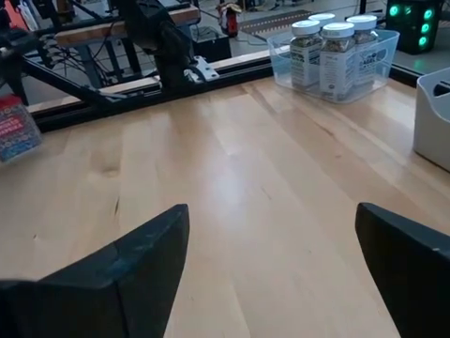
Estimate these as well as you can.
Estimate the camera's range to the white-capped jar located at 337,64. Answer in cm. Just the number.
46.1
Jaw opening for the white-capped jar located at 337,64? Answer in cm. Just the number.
5.0
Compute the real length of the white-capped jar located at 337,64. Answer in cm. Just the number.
11.6
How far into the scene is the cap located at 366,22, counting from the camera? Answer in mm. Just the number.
453
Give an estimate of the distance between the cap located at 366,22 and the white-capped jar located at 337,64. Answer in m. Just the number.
0.074
